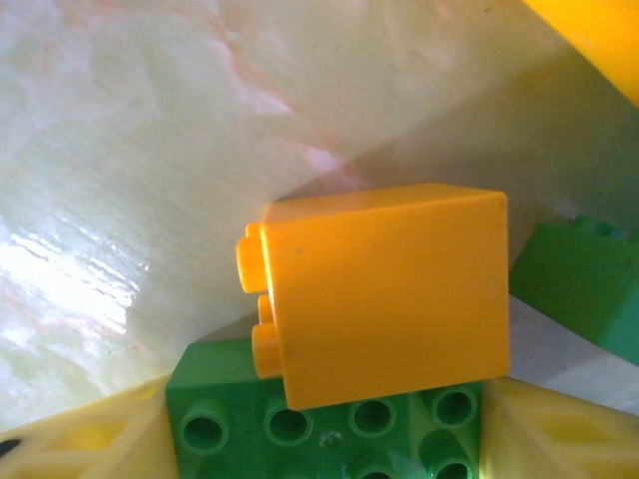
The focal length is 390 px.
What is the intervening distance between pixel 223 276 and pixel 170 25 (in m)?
0.054

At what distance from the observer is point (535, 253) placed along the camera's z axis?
0.301 ft

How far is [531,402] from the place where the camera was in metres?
0.072

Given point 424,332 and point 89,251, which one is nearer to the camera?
point 424,332

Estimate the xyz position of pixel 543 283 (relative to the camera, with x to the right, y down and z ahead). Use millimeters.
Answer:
(49, 10, 85)

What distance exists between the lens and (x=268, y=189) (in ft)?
0.287

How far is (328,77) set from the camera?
8.4 centimetres

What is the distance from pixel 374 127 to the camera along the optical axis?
8.7 centimetres

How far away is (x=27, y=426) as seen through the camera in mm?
68

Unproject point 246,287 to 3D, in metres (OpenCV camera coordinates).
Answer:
(-0.013, 0.008, 0.066)

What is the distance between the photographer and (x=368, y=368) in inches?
2.52

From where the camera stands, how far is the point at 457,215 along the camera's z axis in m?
0.060

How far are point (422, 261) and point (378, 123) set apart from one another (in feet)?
0.128

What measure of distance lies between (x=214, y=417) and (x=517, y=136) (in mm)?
89

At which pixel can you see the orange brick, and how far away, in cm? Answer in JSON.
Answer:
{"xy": [389, 289], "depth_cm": 6.2}

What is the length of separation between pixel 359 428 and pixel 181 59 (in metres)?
0.083

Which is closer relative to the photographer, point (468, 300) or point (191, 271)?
point (468, 300)
